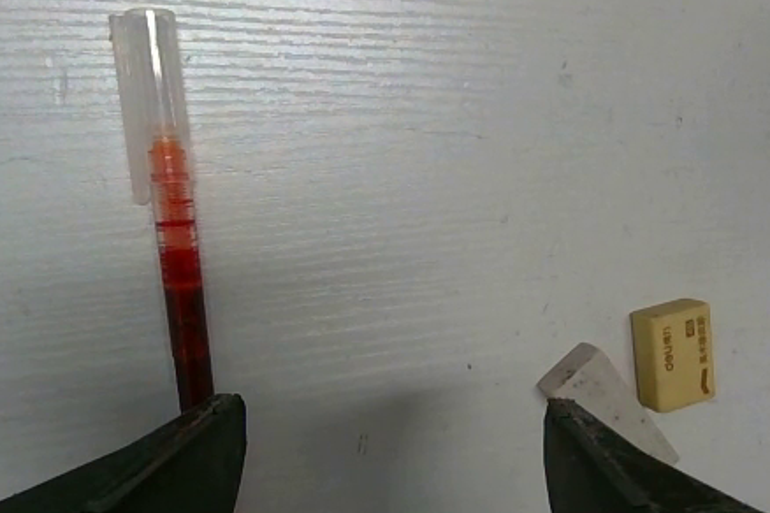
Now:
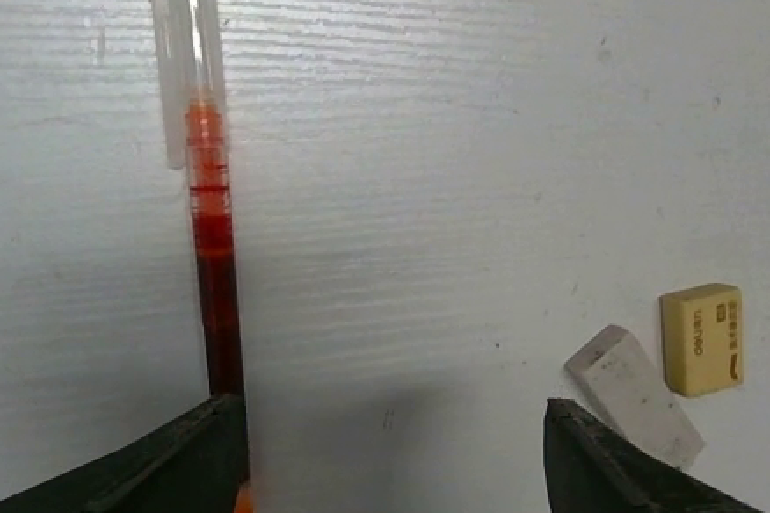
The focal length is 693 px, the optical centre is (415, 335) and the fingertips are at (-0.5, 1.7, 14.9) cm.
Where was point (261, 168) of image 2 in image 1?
[227, 200]
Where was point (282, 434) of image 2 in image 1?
[259, 460]
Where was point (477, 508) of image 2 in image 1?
out of view
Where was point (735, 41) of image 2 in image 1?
[695, 61]
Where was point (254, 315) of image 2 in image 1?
[226, 344]
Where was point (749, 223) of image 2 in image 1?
[716, 239]
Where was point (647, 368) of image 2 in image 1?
[619, 385]
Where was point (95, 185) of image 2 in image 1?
[62, 222]
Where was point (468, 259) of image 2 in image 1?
[438, 282]
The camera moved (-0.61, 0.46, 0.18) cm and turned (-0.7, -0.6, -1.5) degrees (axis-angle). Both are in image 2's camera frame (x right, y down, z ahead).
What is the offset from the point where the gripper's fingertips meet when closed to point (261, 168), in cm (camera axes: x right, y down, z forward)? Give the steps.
In image 1: (227, 200)
Lens distortion: small
With the camera's turn undone = (227, 200) rotated by (0.7, 0.6, 1.5) degrees = (238, 187)
Shift in x = 238 - 261 = -23 px
Pixels from centre = 238 - 415 = -177 px
Depth = (focal length · move right - pixels from centre · move ahead) / shift = (693 · (-0.61) - (-177) · 0.18) / (-23) = (-422.73 - (-31.86)) / (-23) = -390.87 / (-23) = 17.0 cm
Right of the camera = (x - centre x) · depth / focal length = (261 - 415) · 17.0 / 693 = -3.8 cm
Down from the camera = (y - centre y) · depth / focal length = (168 - 335) · 17.0 / 693 = -4.1 cm
From the fingertips = (right, down, depth) - fingertips = (-3.8, -4.1, 17.0) - (-0.5, 1.7, 14.9) = (-3.3, -5.8, 2.1) cm
Between the fingers? no
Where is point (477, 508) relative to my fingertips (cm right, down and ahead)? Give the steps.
In image 1: out of view, so can't triangulate
Depth by eye ≈ 21.9 cm
Right of the camera = (x - centre x) · depth / focal length = (477 - 415) · 21.9 / 693 = 2.0 cm
Down from the camera = (y - centre y) · depth / focal length = (508 - 335) · 21.9 / 693 = 5.5 cm
From the fingertips = (right, down, depth) - fingertips = (2.0, 5.5, 21.9) - (-0.5, 1.7, 14.9) = (2.5, 3.8, 7.0) cm
Between the fingers? no
